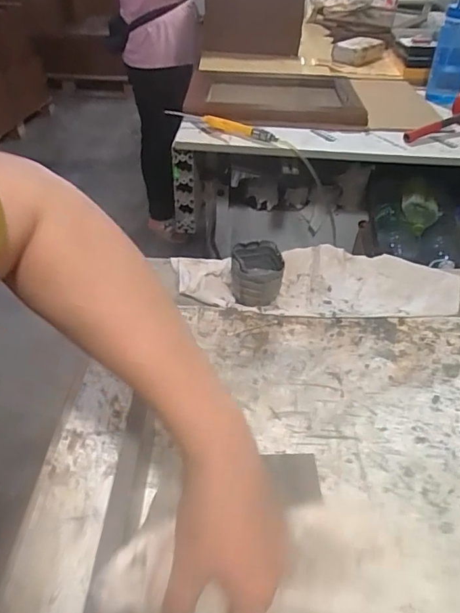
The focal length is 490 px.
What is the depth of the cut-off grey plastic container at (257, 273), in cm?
63.1
